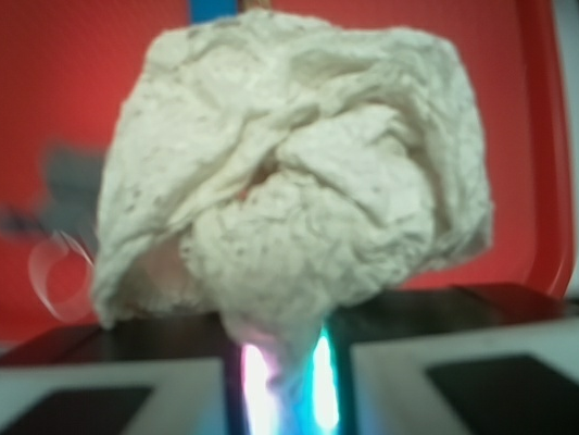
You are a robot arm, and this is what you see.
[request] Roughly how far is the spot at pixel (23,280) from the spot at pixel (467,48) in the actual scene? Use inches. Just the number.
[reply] 13.0
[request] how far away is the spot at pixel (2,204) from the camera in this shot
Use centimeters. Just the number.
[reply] 22.2
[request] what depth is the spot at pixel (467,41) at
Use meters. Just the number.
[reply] 0.232
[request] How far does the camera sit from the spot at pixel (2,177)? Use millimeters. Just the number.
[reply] 223
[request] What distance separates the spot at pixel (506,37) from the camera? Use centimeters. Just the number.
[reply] 23.2
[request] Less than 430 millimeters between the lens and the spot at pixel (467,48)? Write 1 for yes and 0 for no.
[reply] 1
